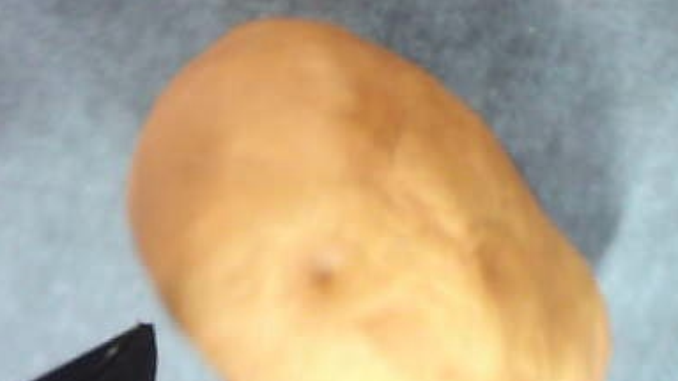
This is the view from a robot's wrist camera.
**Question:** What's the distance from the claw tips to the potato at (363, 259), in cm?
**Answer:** 2.7 cm

